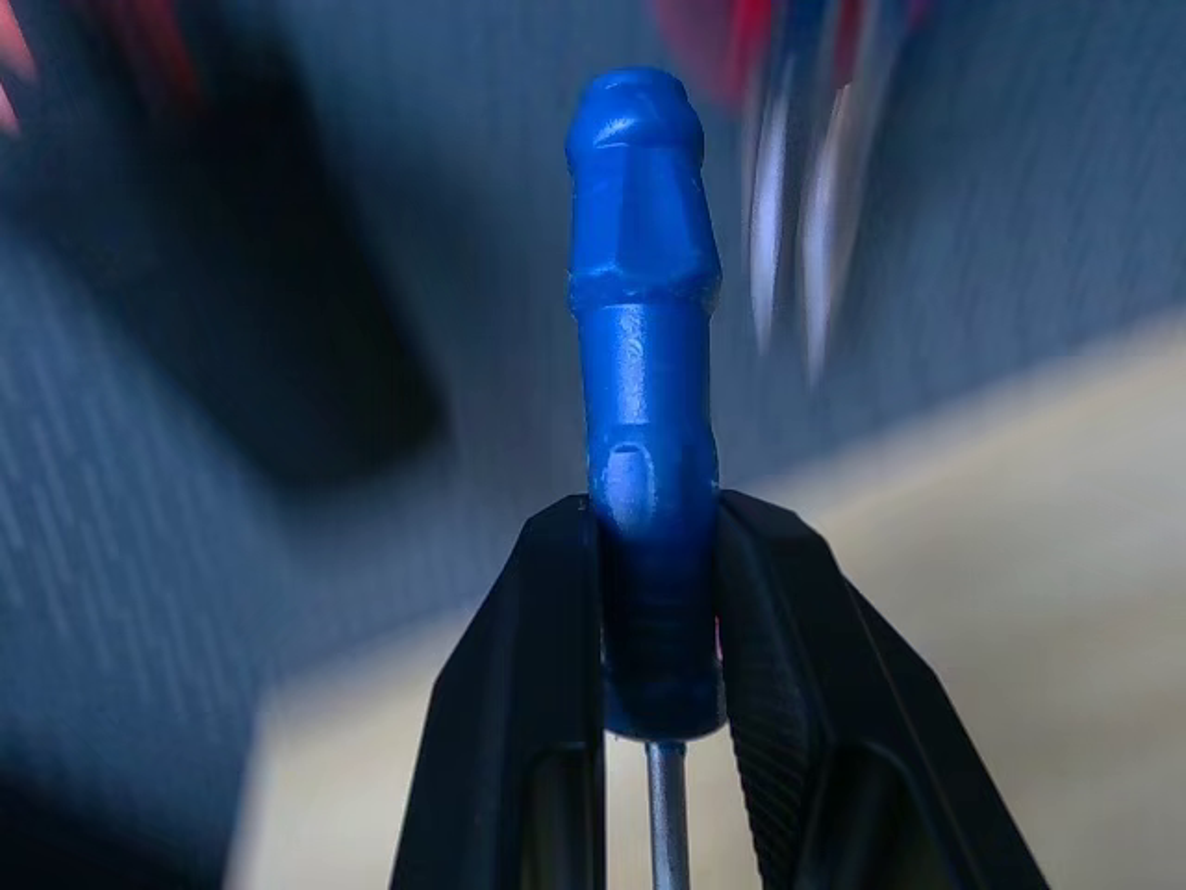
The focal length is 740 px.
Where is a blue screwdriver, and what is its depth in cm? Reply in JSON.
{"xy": [643, 277], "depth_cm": 9.1}
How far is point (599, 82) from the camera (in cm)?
10.2
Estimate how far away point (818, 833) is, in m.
0.063
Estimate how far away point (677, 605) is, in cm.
8.9
